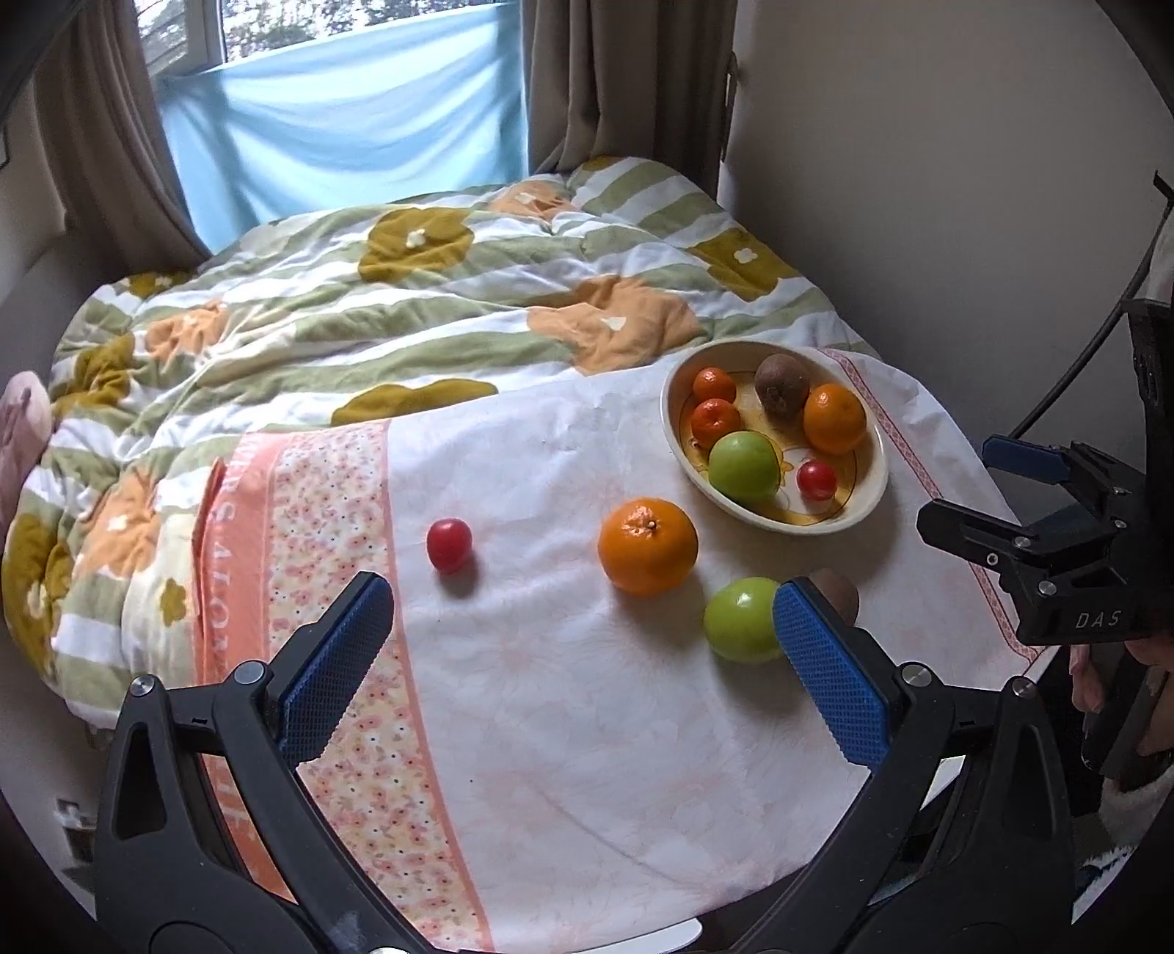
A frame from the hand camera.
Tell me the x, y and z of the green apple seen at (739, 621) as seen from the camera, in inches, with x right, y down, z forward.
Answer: (3.4, 3.8, 9.0)
